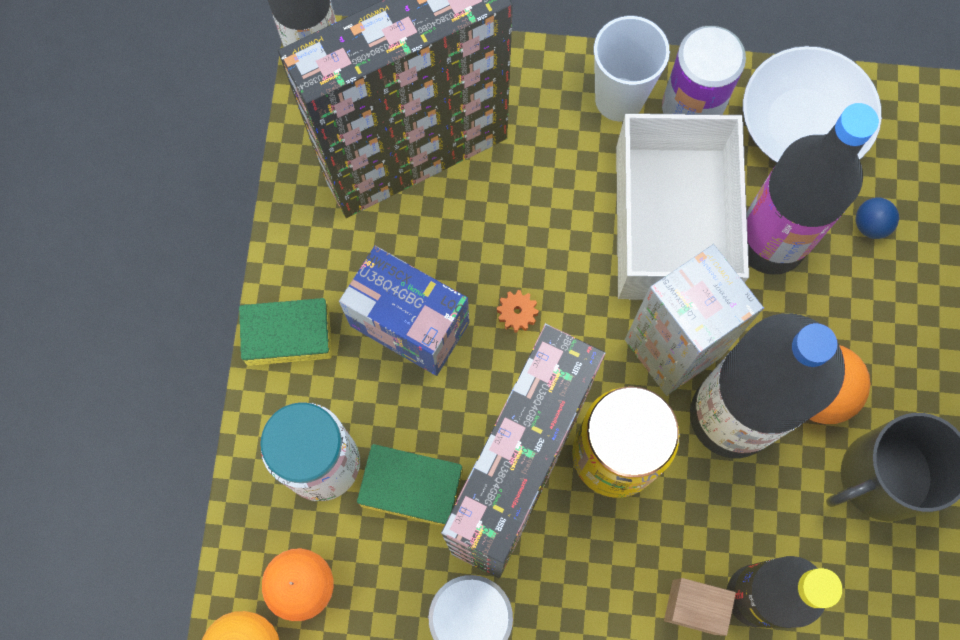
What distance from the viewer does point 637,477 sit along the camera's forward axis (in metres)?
1.033

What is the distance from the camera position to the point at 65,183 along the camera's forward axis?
189.5 cm

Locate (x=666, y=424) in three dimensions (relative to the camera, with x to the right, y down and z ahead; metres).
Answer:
(0.165, 0.092, 1.038)

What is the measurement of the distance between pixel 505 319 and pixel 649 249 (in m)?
0.170

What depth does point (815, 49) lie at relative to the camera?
124.6 cm

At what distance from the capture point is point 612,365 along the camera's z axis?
1.198 metres

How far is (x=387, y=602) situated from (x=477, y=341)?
27.5 cm

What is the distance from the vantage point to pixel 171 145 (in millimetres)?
1911

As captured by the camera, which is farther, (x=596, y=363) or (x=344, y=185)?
(x=344, y=185)

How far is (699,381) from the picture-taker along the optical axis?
3.916 ft

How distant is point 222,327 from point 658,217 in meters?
0.848

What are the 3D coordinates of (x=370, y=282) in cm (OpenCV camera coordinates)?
(-10.4, -3.6, 112.0)

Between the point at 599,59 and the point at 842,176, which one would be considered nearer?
the point at 842,176

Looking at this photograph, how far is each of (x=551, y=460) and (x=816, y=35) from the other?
131.1 centimetres

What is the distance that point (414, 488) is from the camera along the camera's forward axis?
1.133 metres

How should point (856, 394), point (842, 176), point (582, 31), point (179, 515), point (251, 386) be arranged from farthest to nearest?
point (582, 31), point (179, 515), point (251, 386), point (856, 394), point (842, 176)

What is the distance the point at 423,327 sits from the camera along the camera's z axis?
1.109 metres
